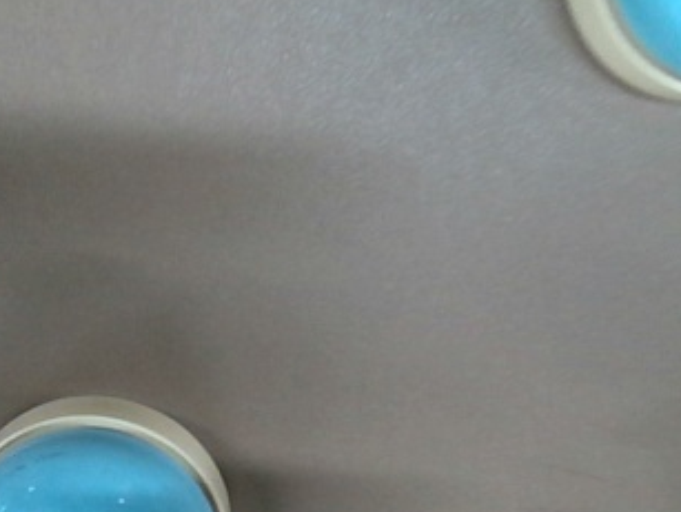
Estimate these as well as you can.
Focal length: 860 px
Say the depth of point x=29, y=497. Roughly is fine. Answer: 16 cm
the depth at point x=633, y=402? Roughly is fine. Answer: 21 cm
Say the depth of point x=52, y=431. Roughly is fine. Answer: 18 cm
Is point x=580, y=103 out past 47 cm from the camera? (yes/no) Answer: no
How far into the scene is point x=260, y=428, counting from the camera? Roughly is fine. Answer: 20 cm
distance camera point x=163, y=287
Roughly is fine. Answer: 19 cm
Can you tell how far point x=109, y=384 is from the camera? Roughly is fine. Answer: 19 cm
